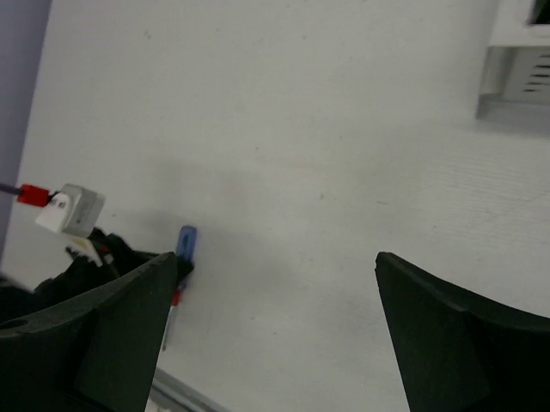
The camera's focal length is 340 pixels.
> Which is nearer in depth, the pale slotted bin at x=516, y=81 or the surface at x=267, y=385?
Should be the pale slotted bin at x=516, y=81.
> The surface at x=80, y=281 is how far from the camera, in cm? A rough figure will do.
It's about 32 centimeters away.
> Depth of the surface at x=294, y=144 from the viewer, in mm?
Close to 376 millimeters.
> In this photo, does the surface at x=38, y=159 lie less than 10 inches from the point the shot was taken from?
nope
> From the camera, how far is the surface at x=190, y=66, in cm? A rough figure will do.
The camera is 46 centimeters from the surface at x=190, y=66.
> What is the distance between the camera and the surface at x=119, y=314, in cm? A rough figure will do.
Somewhere near 10 centimeters.
